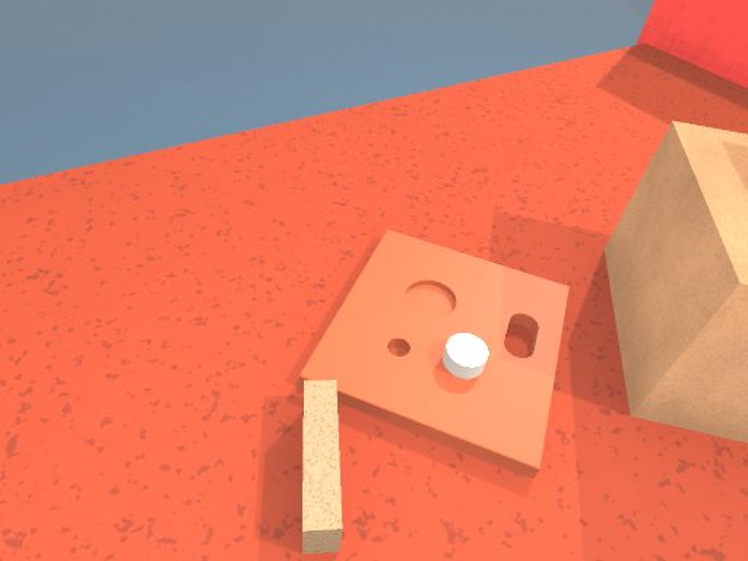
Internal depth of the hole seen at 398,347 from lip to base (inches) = 0.3
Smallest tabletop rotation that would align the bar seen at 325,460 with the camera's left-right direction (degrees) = 85
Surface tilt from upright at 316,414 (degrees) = 90
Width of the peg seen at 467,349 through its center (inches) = 0.9
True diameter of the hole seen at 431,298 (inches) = 1.2
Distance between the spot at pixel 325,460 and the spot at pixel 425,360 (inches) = 3.3
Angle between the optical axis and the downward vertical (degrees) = 45
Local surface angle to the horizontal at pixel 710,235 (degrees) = 89
